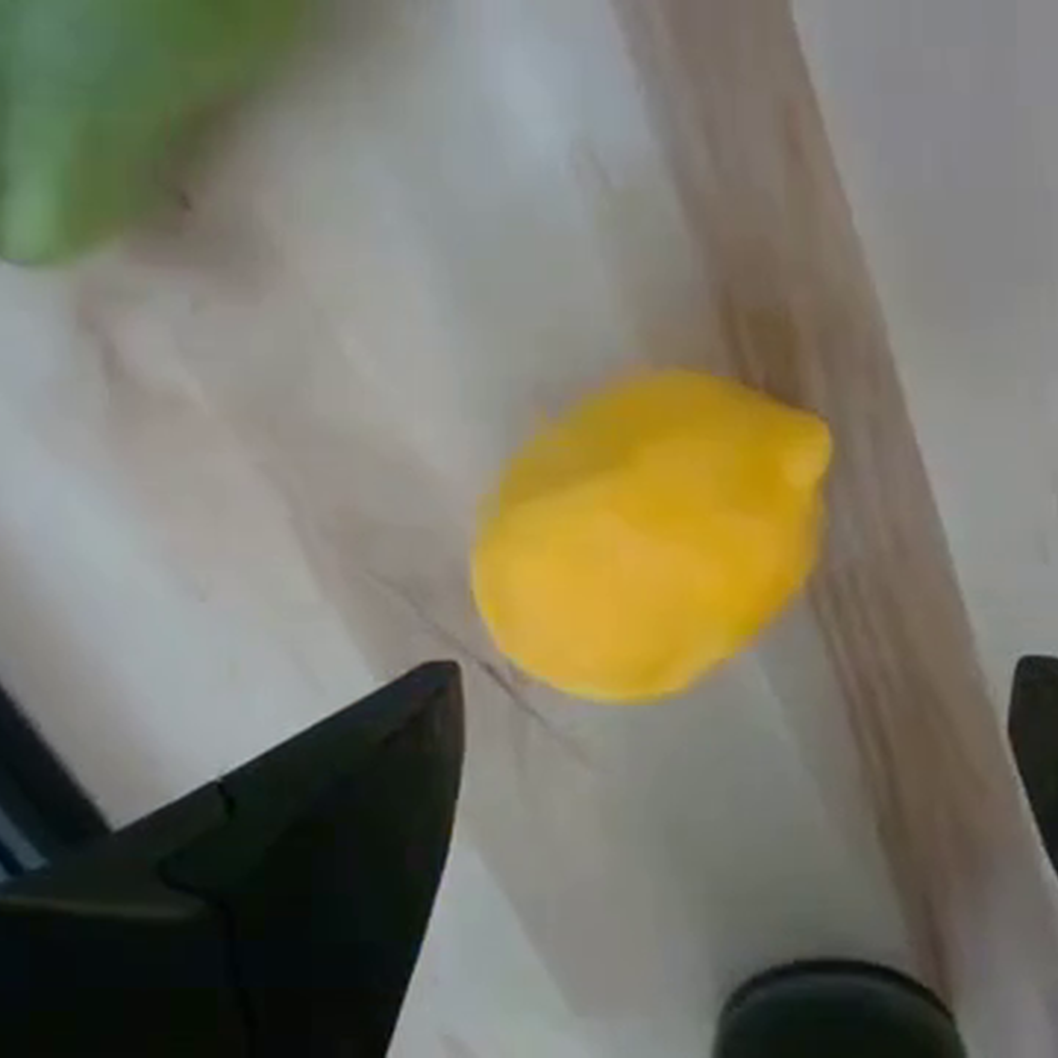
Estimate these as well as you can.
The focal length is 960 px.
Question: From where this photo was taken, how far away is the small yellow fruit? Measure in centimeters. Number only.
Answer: 14.9

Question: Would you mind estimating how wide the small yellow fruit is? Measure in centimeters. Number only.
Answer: 5.3

